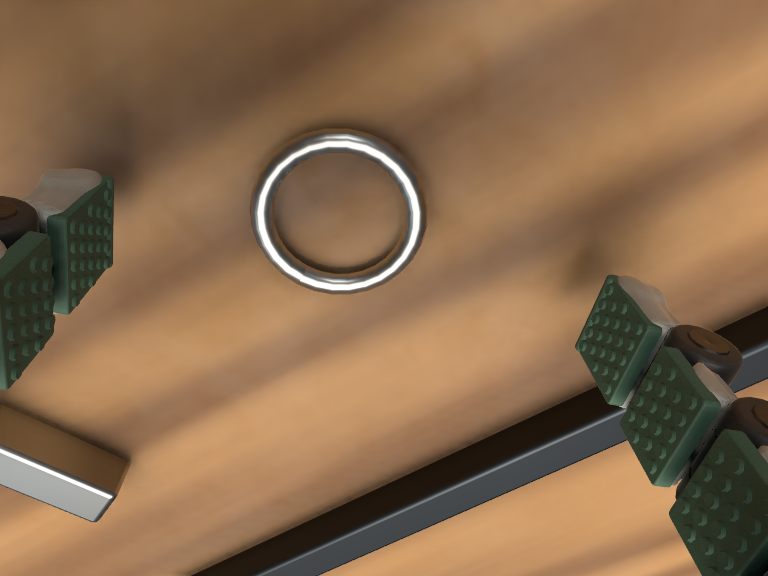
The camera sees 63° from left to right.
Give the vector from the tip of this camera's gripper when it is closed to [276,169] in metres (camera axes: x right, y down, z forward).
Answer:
(-0.021, -0.024, 0.001)

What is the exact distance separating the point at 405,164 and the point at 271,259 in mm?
43

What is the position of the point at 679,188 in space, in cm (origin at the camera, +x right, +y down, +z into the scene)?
(7.7, -2.6, 16.2)

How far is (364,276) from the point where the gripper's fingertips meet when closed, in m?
0.018

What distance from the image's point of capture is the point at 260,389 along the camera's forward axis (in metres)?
0.192

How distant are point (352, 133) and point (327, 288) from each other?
42 millimetres

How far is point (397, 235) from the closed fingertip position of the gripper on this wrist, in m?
0.021

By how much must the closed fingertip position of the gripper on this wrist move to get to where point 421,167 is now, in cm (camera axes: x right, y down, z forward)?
(1.4, -2.6, 0.8)

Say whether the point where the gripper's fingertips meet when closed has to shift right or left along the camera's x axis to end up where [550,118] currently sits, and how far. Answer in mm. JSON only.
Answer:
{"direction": "right", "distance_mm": 45}

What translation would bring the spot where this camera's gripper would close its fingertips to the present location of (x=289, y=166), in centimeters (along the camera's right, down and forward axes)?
(-1.8, -2.5, 0.1)

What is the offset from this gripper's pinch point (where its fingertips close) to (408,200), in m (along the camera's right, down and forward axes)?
(0.011, -0.017, 0.007)

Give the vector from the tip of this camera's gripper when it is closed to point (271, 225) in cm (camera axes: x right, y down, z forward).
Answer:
(-2.4, -1.1, 1.0)

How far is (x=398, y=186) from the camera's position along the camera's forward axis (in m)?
0.156

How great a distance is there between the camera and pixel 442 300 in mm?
177

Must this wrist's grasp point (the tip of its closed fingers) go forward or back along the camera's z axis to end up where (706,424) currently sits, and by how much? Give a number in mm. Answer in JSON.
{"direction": "back", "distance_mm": 36}

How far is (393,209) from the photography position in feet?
0.535

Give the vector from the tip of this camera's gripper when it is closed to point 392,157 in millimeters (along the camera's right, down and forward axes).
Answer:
(7, -27, 1)

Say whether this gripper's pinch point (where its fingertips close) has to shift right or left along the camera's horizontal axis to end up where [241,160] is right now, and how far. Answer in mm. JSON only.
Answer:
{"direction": "left", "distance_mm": 31}

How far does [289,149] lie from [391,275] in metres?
0.043

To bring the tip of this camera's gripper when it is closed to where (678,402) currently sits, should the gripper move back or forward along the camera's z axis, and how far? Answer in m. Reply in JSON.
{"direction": "back", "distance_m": 0.031}
